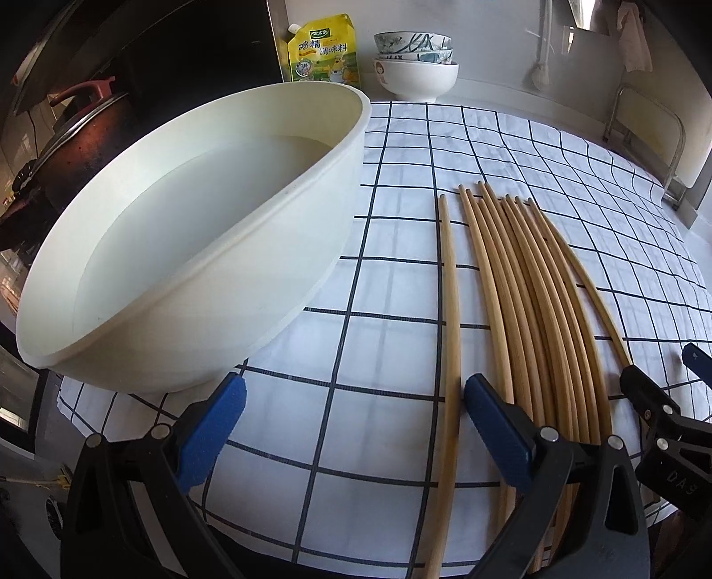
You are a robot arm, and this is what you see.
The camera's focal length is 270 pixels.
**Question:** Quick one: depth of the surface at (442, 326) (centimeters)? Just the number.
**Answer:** 13.1

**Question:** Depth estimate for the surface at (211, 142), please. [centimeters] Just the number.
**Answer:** 23.4

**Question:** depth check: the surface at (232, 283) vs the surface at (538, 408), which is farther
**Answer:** surface at (538, 408)

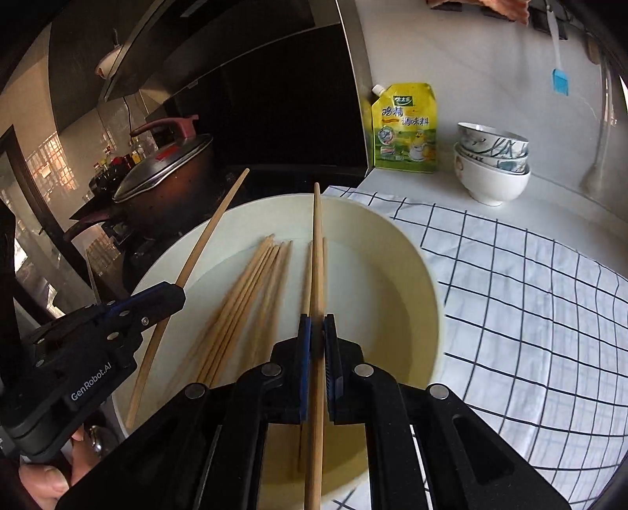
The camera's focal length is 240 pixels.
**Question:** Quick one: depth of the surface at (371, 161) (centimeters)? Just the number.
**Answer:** 42.6

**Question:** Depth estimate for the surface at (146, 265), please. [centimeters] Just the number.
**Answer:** 31.9

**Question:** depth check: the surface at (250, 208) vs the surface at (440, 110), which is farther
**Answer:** surface at (440, 110)

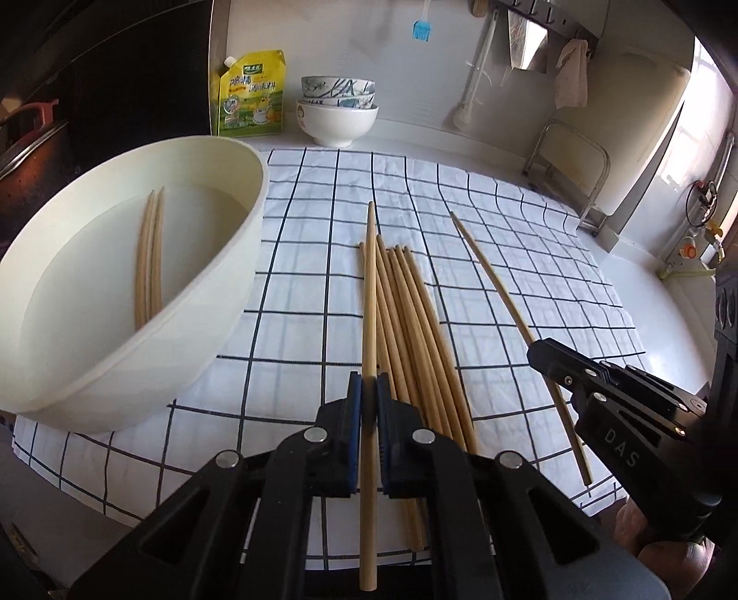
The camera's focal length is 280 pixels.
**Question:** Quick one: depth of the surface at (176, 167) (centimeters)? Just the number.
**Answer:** 22.1

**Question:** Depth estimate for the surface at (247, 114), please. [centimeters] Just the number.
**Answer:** 38.8

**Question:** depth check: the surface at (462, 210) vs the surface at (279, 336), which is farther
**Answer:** surface at (462, 210)

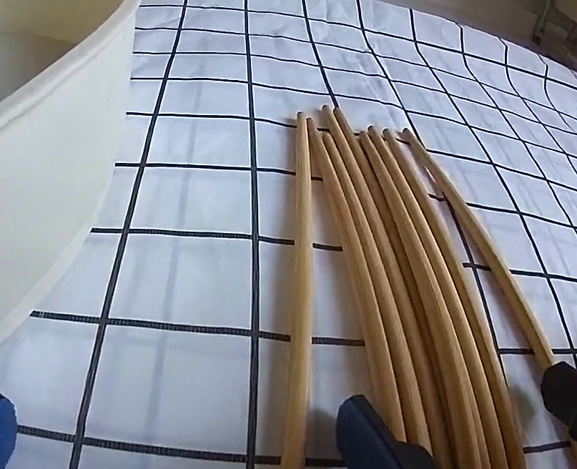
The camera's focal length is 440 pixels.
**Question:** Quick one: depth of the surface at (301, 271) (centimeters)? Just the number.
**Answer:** 14.9

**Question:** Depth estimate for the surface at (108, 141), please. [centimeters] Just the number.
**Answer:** 11.8

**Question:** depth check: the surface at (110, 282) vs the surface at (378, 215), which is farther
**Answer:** surface at (378, 215)

